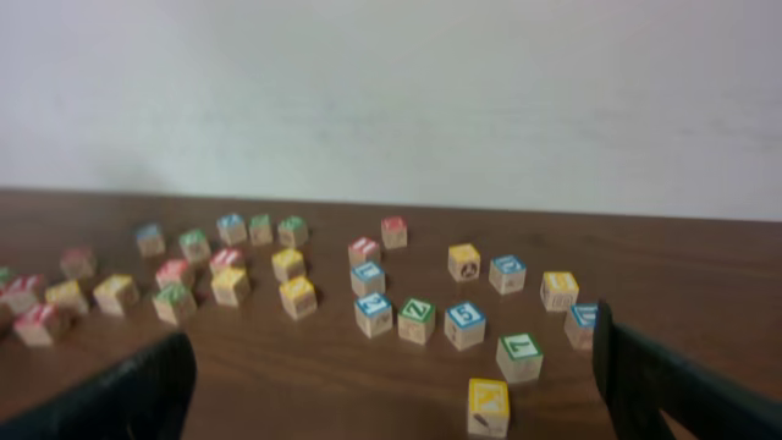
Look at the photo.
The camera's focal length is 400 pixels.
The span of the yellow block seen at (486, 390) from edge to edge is 1.2 in.
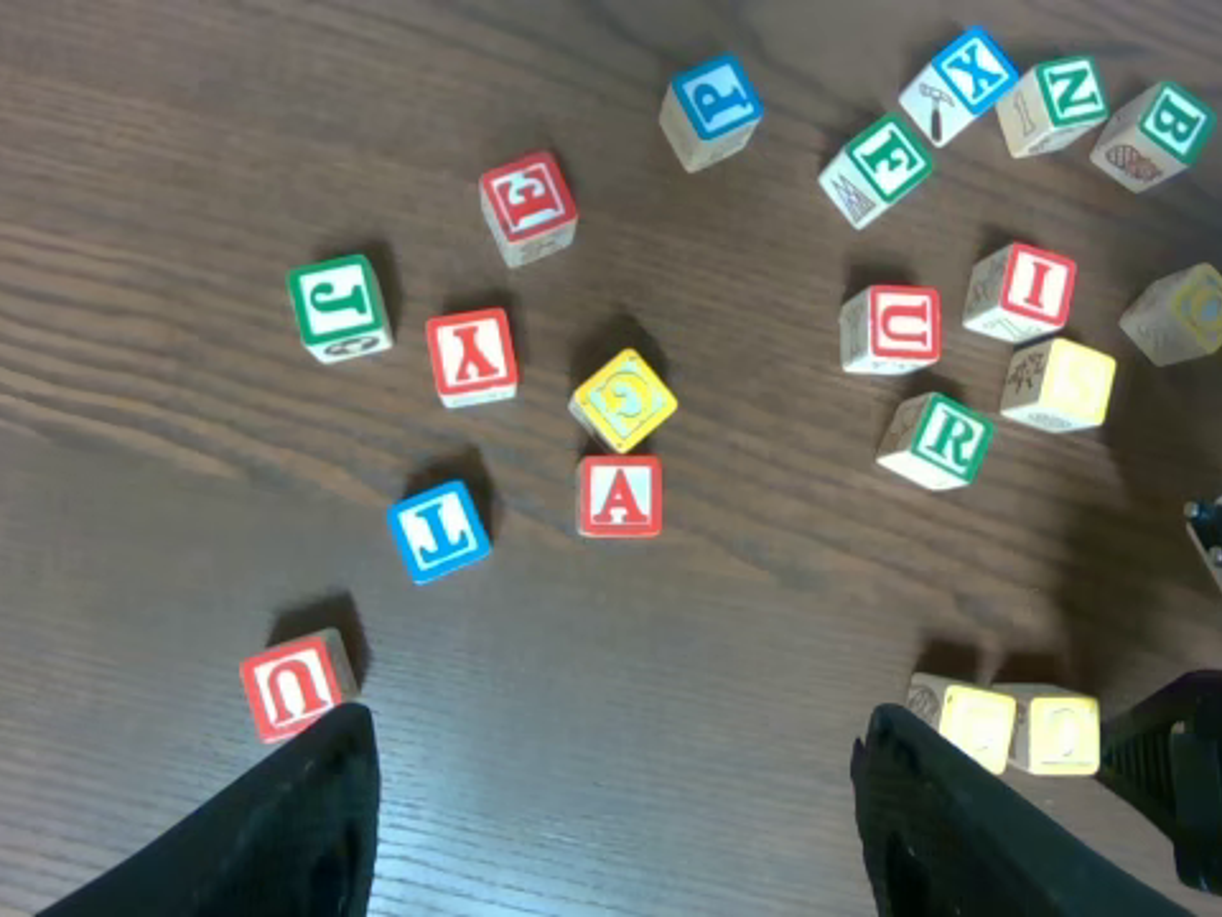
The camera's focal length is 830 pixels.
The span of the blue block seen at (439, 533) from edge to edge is 1.2 in.
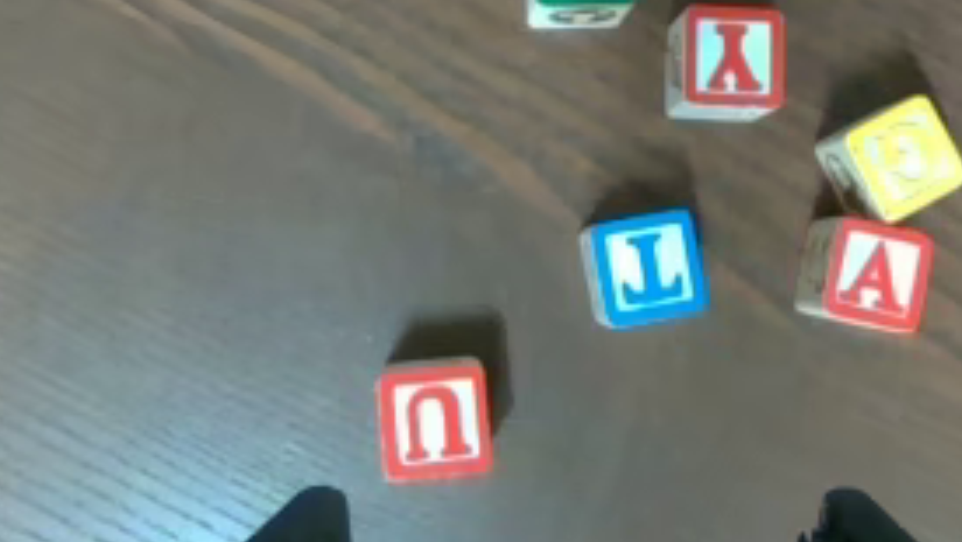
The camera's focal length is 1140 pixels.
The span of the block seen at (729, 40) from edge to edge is 1.4 in.
